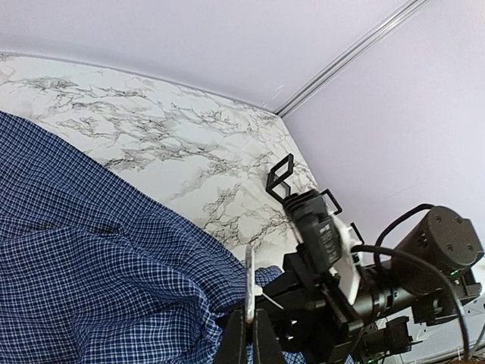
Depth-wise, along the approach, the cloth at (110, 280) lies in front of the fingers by 3.3 inches.
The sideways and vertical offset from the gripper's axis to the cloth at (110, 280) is 5.0 inches left and 2.9 inches down.
